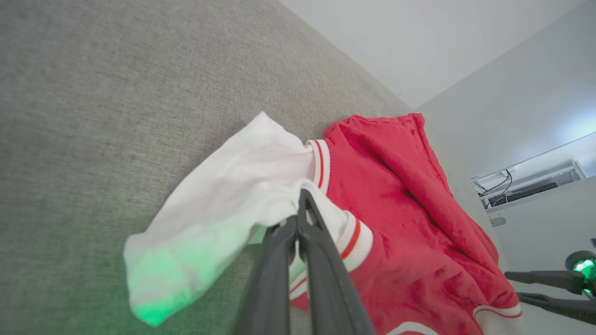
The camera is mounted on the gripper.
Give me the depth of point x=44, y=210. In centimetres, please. Its depth is about 8.6 centimetres.
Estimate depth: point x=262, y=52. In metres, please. About 0.205 metres from the camera.
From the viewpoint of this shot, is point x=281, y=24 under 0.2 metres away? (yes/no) no
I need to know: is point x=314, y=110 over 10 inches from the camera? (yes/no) no
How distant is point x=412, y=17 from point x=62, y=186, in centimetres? About 60.8 centimetres apart.
